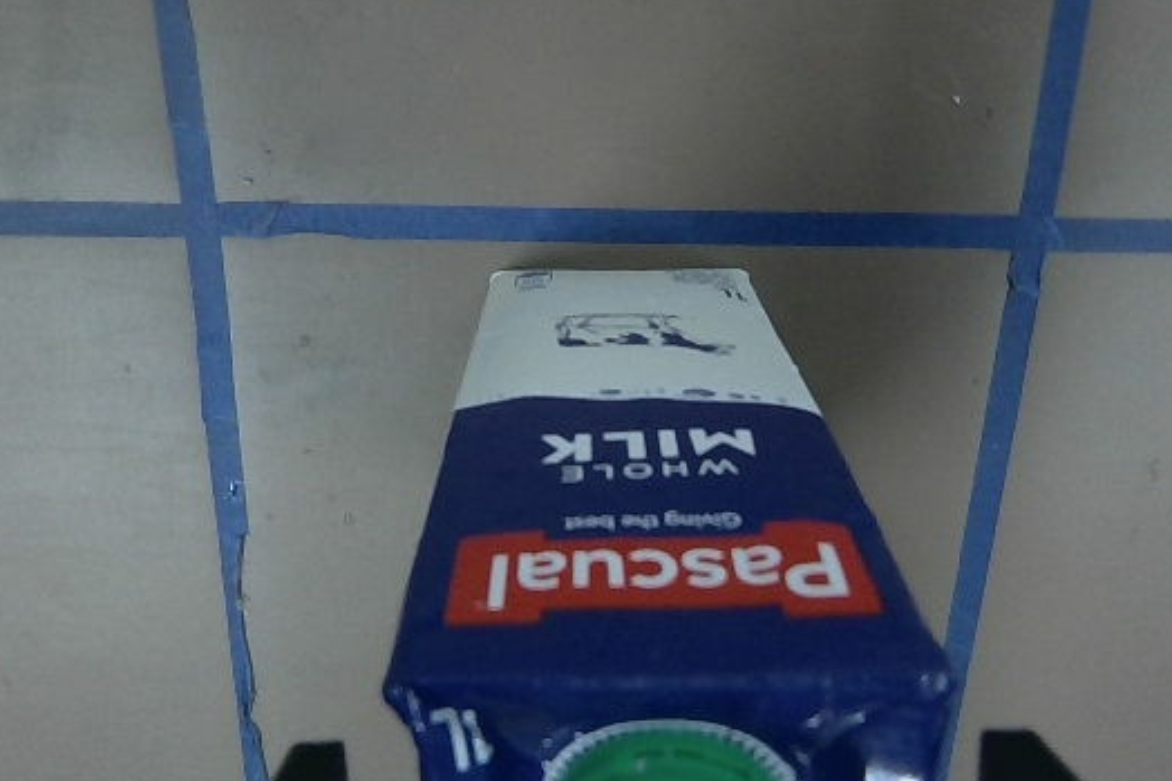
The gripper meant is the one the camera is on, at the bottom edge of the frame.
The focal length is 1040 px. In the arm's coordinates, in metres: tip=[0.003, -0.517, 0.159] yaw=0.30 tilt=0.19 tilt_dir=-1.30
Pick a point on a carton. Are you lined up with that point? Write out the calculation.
Carton: pixel (672, 683)
Where the gripper would land: (620, 411)
Error right in the picture ≈ 0.001 m
Error up in the picture ≈ 0.030 m (measured in the arm's xy plane; from this camera angle, the point appears below the landing spot)
Picture right, in the arm's axes = (cos(yaw), sin(yaw)) = (cos(0.30), sin(0.30)) = (0.955, 0.296)
Picture up, in the arm's axes = (-sin(yaw), cos(yaw)) = (-0.296, 0.955)
Move = error right · picture right + error up · picture up = 0.001 · (0.955, 0.296) + 0.030 · (-0.296, 0.955) = (-0.008, 0.029) m
New position = tip + move = (0.003, -0.517) + (-0.008, 0.029) = (-0.005, -0.488) m
Distance to move = √((-0.008)² + 0.029²) = 0.030 m
Lined up (within 0.02 m)? 0.030 ≥ 0.02, so no
